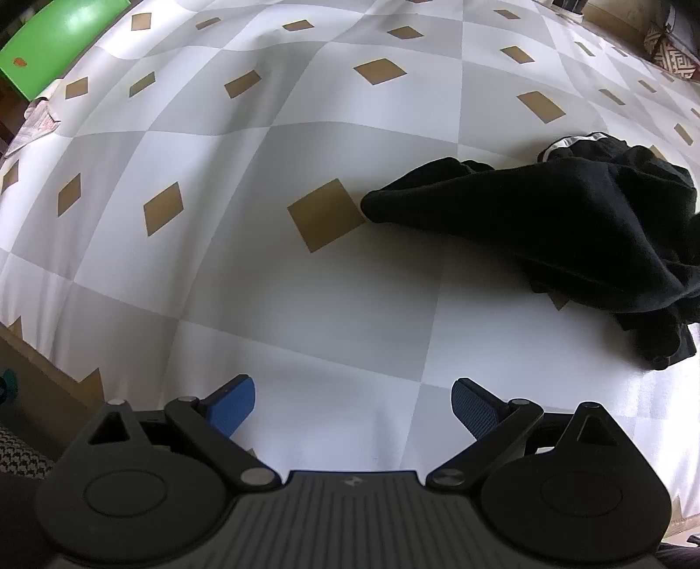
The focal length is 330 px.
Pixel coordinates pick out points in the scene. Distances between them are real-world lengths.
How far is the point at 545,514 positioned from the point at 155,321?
25.7 cm

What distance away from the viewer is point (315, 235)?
0.699 feet

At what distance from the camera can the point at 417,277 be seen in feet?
0.657

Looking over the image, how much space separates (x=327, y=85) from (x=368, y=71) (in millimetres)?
46

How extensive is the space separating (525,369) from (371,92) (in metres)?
0.265

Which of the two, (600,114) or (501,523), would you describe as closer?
(501,523)

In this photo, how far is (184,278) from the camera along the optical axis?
0.734 feet

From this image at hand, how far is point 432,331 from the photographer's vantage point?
0.623ft

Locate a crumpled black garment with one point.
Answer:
(568, 219)

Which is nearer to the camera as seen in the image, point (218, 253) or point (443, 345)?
point (443, 345)

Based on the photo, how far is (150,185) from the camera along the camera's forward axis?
0.267 meters

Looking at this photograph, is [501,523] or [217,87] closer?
[501,523]

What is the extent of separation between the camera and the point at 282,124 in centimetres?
26.0

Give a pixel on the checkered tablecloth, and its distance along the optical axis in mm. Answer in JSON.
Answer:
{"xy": [306, 131], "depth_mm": 250}

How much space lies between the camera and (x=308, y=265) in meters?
0.207

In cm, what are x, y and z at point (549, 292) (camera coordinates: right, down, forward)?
(13.2, -0.8, 19.0)

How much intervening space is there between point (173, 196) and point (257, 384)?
0.658 feet

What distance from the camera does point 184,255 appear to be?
23.2 cm

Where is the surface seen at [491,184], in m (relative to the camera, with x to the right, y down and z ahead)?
(0.065, -0.056, 0.136)
